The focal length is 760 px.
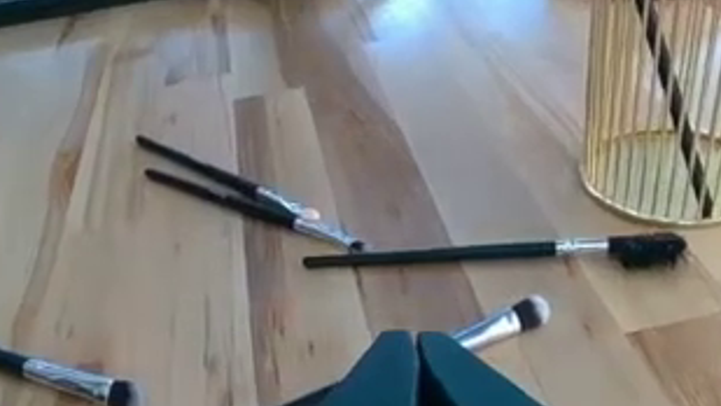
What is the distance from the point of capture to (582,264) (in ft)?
0.97

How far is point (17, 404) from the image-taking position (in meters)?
0.27

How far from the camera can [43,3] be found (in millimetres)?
617

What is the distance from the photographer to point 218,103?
0.46 metres

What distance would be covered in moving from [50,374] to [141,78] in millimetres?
272

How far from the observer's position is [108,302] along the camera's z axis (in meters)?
0.31

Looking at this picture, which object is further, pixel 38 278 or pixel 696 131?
pixel 38 278

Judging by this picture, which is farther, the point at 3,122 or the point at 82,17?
the point at 82,17

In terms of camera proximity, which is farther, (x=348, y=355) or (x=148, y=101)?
(x=148, y=101)

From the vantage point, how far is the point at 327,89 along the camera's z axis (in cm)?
45.3

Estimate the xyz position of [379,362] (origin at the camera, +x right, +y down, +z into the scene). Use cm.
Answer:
(0.2, 2.0, 9.2)

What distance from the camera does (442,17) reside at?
0.53 m

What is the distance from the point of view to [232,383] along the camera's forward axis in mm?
266

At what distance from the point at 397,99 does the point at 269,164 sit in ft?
0.30

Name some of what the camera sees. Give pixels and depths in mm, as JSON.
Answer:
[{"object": "cup", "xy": [701, 66], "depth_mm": 280}]

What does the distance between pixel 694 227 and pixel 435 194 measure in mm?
110

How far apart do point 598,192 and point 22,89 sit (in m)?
0.38

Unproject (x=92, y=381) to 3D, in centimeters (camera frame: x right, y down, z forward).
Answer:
(-9.6, 6.4, 26.6)
